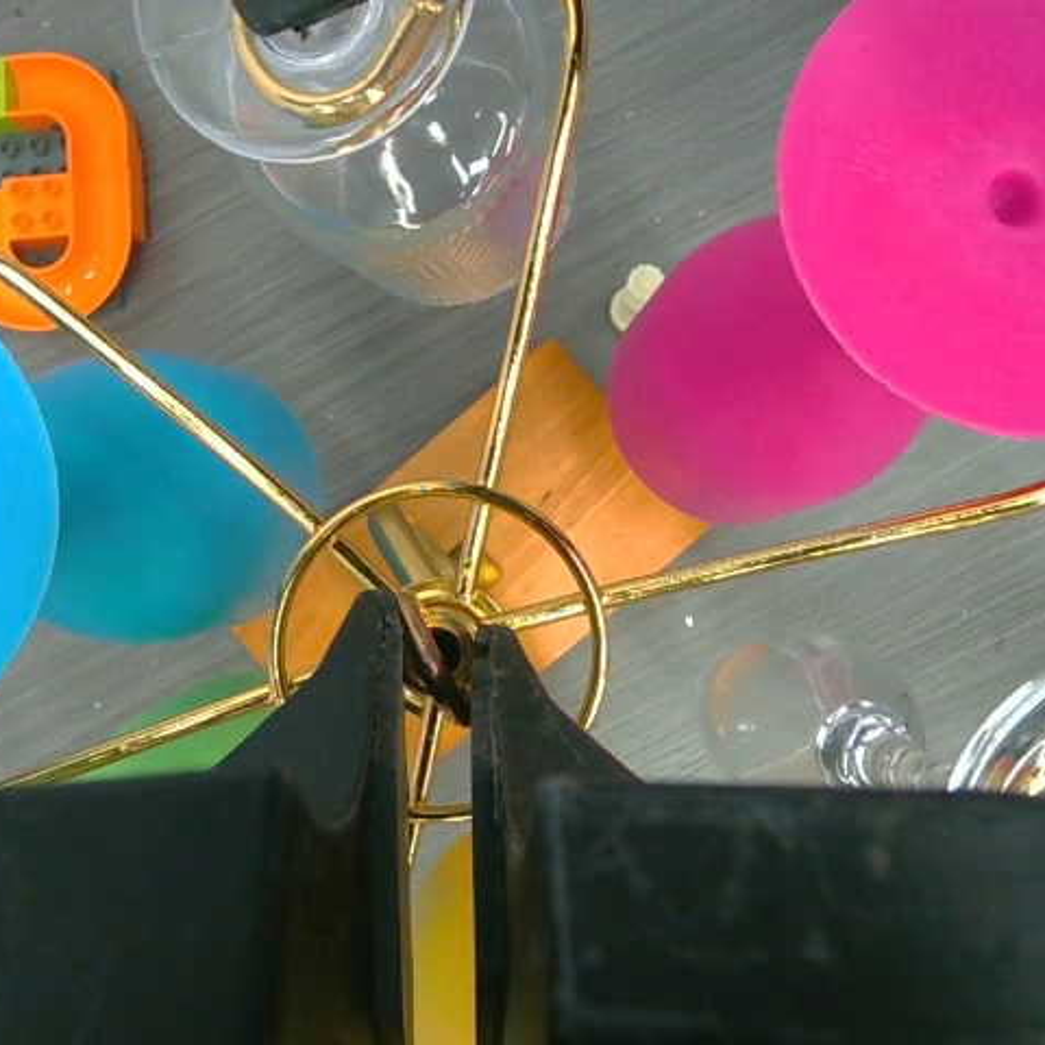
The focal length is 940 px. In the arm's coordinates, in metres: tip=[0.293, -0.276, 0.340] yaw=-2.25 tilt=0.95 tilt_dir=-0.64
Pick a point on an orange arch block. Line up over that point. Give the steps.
Orange arch block: pixel (77, 207)
Spot straight below the gripper: (498, 614)
Error right in the picture ≈ -0.211 m
Error up in the picture ≈ 0.205 m
Picture right, in the arm's axes = (cos(yaw), sin(yaw)) = (cos(-2.25), sin(-2.25)) = (-0.628, -0.778)
Picture up, in the arm's axes = (-sin(yaw), cos(yaw)) = (0.778, -0.628)
Move = error right × picture right + error up × picture up = -0.211 × (-0.628, -0.778) + 0.205 × (0.778, -0.628) = (0.292, 0.035) m
Target = tip + move = (0.293, -0.276) + (0.292, 0.035) = (0.585, -0.241) m
Length of the move = √(0.292² + 0.035²) = 0.294 m
Already lined up (within 0.02 m)? 0.294 ≥ 0.02, so no
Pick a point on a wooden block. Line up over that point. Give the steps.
Wooden block: pixel (571, 477)
Spot straight below the gripper: (498, 614)
Error right in the picture ≈ 0.036 m
Error up in the picture ≈ 0.067 m
Picture right, in the arm's axes = (cos(yaw), sin(yaw)) = (cos(-2.25), sin(-2.25)) = (-0.628, -0.778)
Picture up, in the arm's axes = (-sin(yaw), cos(yaw)) = (0.778, -0.628)
Move = error right × picture right + error up × picture up = 0.036 × (-0.628, -0.778) + 0.067 × (0.778, -0.628) = (0.030, -0.070) m
Target = tip + move = (0.293, -0.276) + (0.030, -0.070) = (0.323, -0.346) m
Length of the move = √(0.030² + (-0.070)²) = 0.076 m
Already lined up (within 0.02 m)? 0.076 ≥ 0.02, so no
